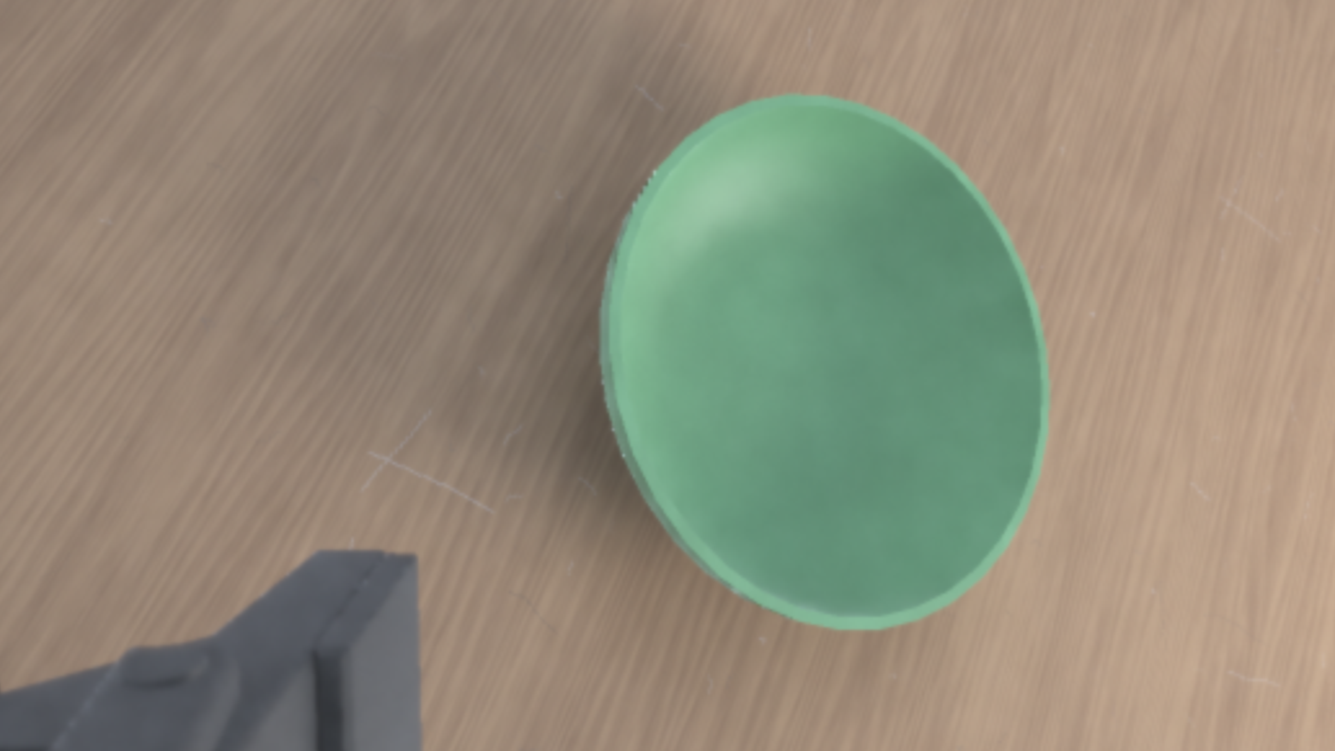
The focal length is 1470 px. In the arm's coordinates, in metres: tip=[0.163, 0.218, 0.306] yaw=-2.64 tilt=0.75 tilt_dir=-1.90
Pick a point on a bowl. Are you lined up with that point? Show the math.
Bowl: at (825, 362)
Where the gripper would land if it went straight down: (176, 684)
Offset right in the picture ≈ 0.159 m
Offset up in the picture ≈ 0.090 m
Picture right, in the arm's axes = (cos(yaw), sin(yaw)) = (cos(-2.64), sin(-2.64)) = (-0.877, -0.481)
Picture up, in the arm's axes = (-sin(yaw), cos(yaw)) = (0.481, -0.877)
Move = offset right × picture right + offset up × picture up = 0.159 × (-0.877, -0.481) + 0.090 × (0.481, -0.877) = (-0.096, -0.155) m
Target = tip + move = (0.163, 0.218) + (-0.096, -0.155) = (0.067, 0.063) m
Length of the move = √((-0.096)² + (-0.155)²) = 0.182 m
Lined up (within 0.02 m)? 0.182 ≥ 0.02, so no
